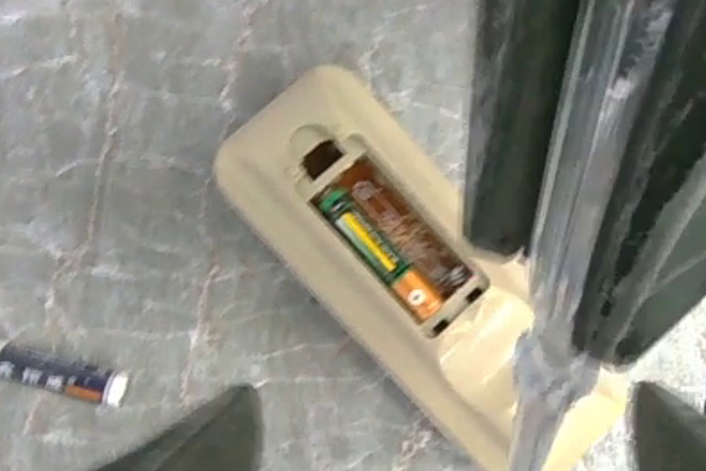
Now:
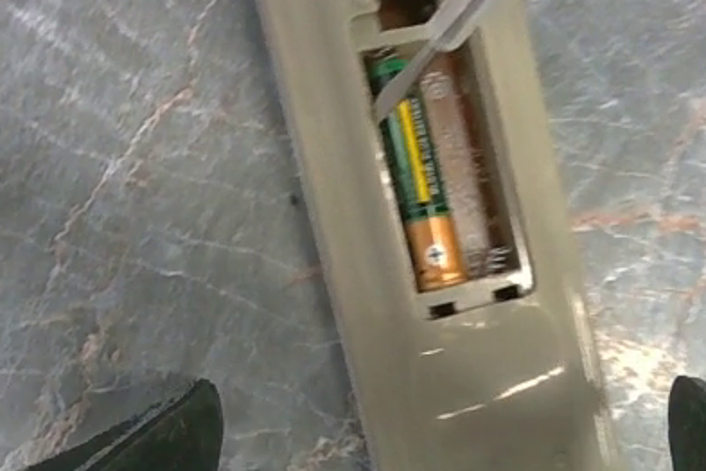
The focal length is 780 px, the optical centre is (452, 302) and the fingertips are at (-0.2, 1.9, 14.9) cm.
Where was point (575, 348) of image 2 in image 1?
[534, 302]
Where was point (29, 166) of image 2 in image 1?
[145, 359]
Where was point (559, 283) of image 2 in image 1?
[502, 267]
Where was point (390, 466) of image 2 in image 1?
[455, 436]
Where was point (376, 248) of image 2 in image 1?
[378, 309]
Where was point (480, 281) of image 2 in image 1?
[453, 296]
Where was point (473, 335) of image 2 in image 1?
[466, 333]
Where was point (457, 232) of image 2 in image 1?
[423, 275]
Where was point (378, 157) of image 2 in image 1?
[350, 256]
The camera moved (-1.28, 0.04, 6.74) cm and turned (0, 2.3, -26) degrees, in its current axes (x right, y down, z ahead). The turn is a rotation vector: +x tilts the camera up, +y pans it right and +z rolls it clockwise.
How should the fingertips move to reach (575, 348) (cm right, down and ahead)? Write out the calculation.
Match in image 1: (534, 302)
Lens distortion: small
Corrected for the turn = (534, 302) rotated by (0, -2.3, 26) degrees = (495, 331)
Disparity in x = 495 - 575 = -80 px
Pixels from centre = 495 - 452 = 43 px
Depth = (focal length × move right - pixels from centre × move ahead) / disparity = (780 × (-1.28) - 43 × 6.74) / (-80) = (-998.4 - 289.82) / (-80) = -1288.22 / (-80) = 16.1 cm
Right of the camera = (x - centre x) × depth / focal length = (575 - 452) × 16.1 / 780 = 2.5 cm
Down from the camera = (y - centre y) × depth / focal length = (348 - 302) × 16.1 / 780 = 0.9 cm
Offset = (right, down, depth) - fingertips = (2.5, 0.9, 16.1) - (-0.2, 1.9, 14.9) = (2.7, -1.0, 1.2) cm
Between the fingers? maybe
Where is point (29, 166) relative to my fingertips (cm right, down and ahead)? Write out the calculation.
Match in image 1: (145, 359)
Lens distortion: small
Corrected for the turn = (145, 359) rotated by (0, -2.3, 26) degrees = (115, 210)
Disparity in x = 115 - 29 = 86 px
Pixels from centre = 115 - 452 = -337 px
Depth = (focal length × move right - pixels from centre × move ahead) / disparity = (780 × (-1.28) - (-337) × 6.74) / 86 = (-998.4 - (-2271.38)) / 86 = 1272.98 / 86 = 14.8 cm
Right of the camera = (x - centre x) × depth / focal length = (29 - 452) × 14.8 / 780 = -8.0 cm
Down from the camera = (y - centre y) × depth / focal length = (166 - 302) × 14.8 / 780 = -2.6 cm
Offset = (right, down, depth) - fingertips = (-8.0, -2.6, 14.8) - (-0.2, 1.9, 14.9) = (-7.8, -4.5, -0.1) cm
Between the fingers? no
